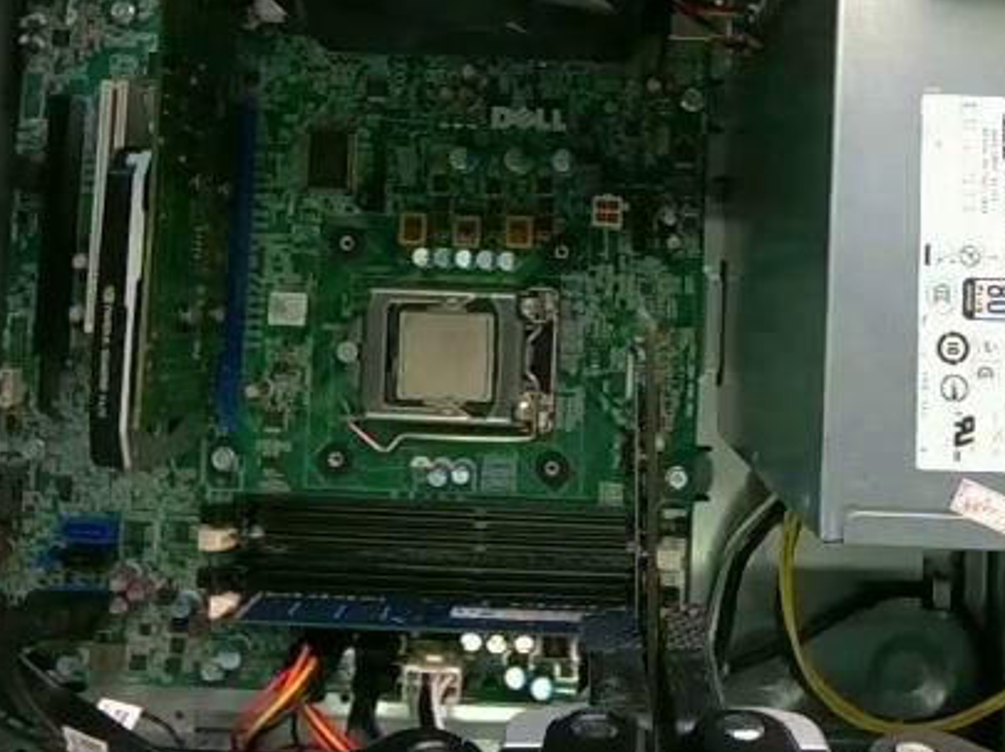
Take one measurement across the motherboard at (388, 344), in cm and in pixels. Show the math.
Real size ≈ 24.1 cm
Edges: (9, 301), (694, 380)
Size in the image = √((694 - 9)² + (380 - 301)²) = 690 px
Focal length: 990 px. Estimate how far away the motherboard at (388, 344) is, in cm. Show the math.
Distance = focal length × real size / size in the image = 990 × 24.1 / 690 = 34.6 cm
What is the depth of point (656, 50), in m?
0.32
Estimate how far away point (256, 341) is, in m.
0.34
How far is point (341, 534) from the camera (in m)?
0.33
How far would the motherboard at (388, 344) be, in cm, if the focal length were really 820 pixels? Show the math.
Distance = focal length × real size / size in the image = 820 × 24.1 / 690 = 28.6 cm
